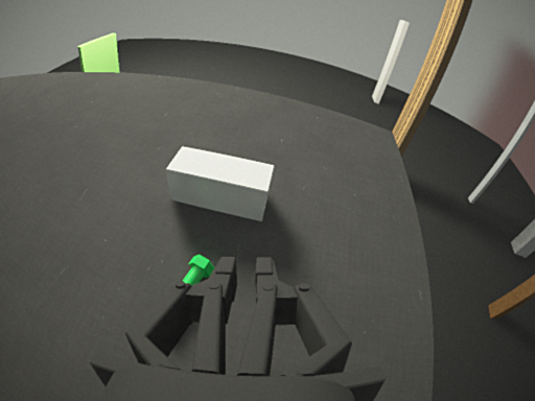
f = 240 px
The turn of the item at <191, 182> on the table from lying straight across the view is 9°.
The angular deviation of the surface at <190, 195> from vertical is 0°.
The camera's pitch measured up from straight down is 43°.
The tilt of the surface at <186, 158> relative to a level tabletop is 0°.
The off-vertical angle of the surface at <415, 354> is 90°.
